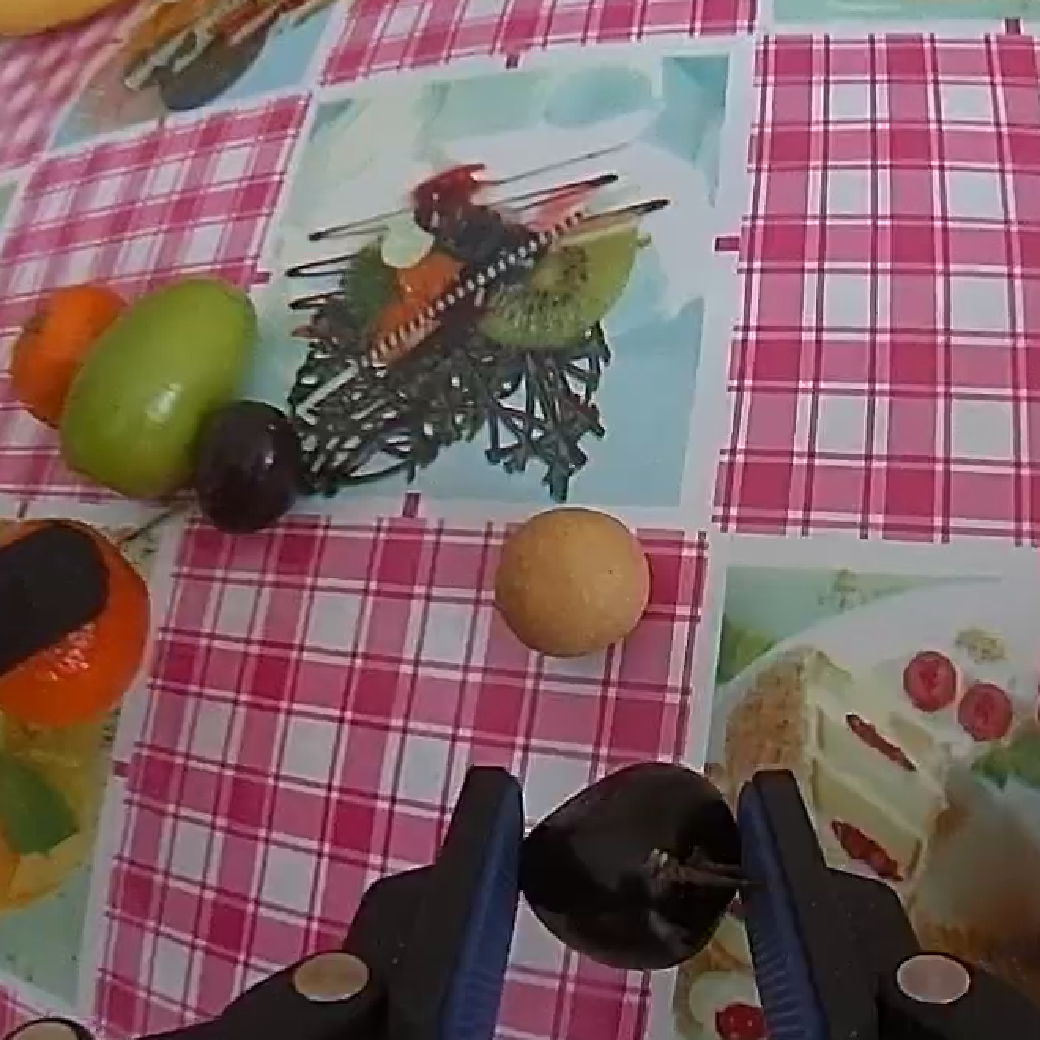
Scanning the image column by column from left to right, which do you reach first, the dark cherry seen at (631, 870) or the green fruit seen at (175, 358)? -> the green fruit
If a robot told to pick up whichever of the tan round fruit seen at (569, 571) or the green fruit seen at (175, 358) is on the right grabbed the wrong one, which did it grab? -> the green fruit
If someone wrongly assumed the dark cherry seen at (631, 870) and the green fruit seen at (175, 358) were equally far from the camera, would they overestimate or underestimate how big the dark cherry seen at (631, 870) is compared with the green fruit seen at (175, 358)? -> overestimate
